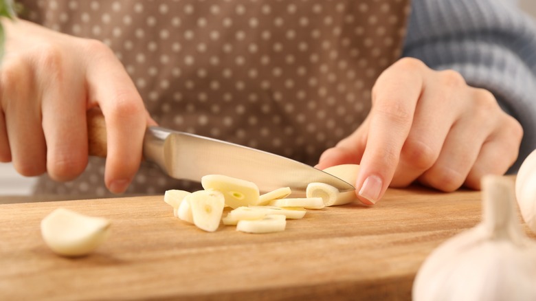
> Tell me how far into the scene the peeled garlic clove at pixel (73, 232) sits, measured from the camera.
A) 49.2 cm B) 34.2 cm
B)
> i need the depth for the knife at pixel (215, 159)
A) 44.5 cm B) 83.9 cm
A)
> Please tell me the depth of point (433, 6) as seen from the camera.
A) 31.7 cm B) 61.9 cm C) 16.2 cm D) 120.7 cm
B)
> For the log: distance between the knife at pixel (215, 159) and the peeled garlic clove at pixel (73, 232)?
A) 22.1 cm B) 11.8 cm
B)
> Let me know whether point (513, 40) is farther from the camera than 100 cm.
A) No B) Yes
A)
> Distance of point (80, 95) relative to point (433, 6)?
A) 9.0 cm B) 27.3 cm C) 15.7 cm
B)
